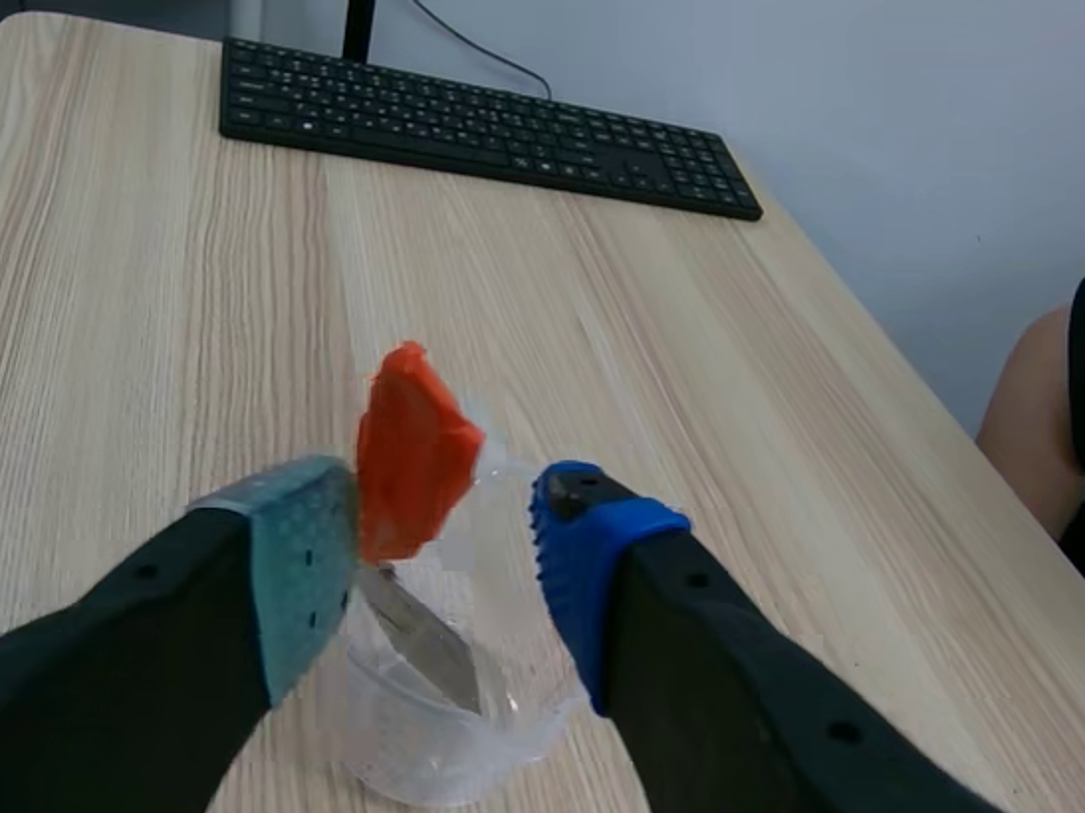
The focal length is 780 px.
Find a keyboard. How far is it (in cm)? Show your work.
Location: (486, 123)
Opposite edges: (220, 84), (736, 165)
Span in the image = sqrt((736 - 220)^2 + (165 - 84)^2) = 522 px
Physical span ≈ 40.4 cm
Distance = focal length * physical span / span in the image = 780 * 40.4 / 522 = 60.4 cm
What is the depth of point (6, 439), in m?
0.304
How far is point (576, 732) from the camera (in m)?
0.287
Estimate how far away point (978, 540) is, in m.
0.431
